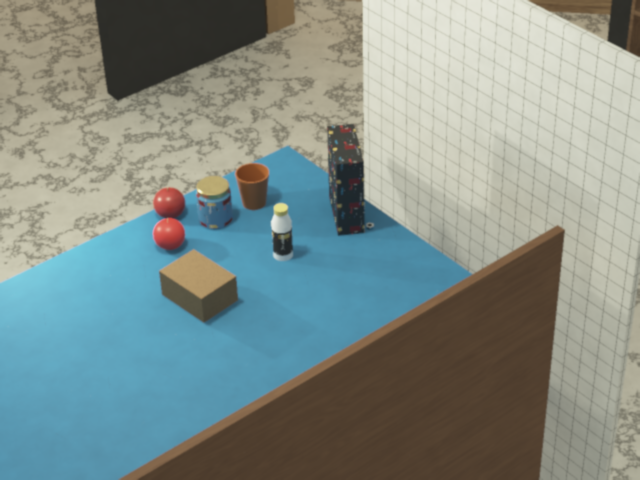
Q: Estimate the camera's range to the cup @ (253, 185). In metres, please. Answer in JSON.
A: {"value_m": 3.25}
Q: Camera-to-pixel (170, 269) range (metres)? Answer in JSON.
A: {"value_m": 3.04}
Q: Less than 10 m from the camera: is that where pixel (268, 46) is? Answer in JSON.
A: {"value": true}
